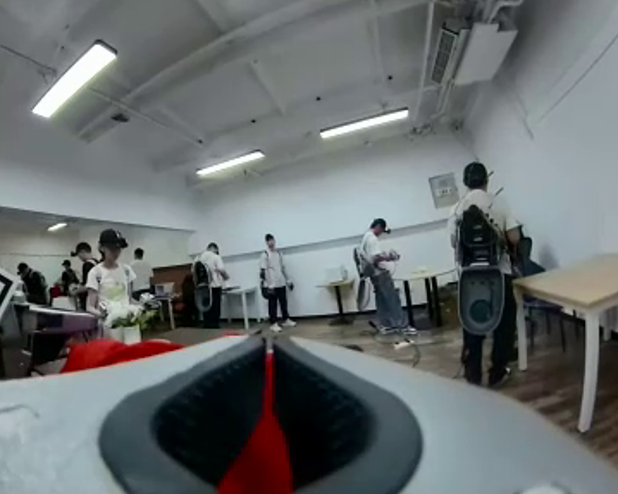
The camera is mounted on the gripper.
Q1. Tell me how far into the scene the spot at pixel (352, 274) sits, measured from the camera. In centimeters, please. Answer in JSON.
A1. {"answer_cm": 482.0}

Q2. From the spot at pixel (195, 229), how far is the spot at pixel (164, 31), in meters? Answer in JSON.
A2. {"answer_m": 4.189}

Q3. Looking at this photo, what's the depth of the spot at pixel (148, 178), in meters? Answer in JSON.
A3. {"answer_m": 4.282}

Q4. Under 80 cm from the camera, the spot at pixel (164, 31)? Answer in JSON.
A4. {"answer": false}

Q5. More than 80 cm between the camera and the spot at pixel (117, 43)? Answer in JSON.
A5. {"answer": true}

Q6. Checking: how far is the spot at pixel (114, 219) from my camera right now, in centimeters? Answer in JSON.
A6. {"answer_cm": 353.9}

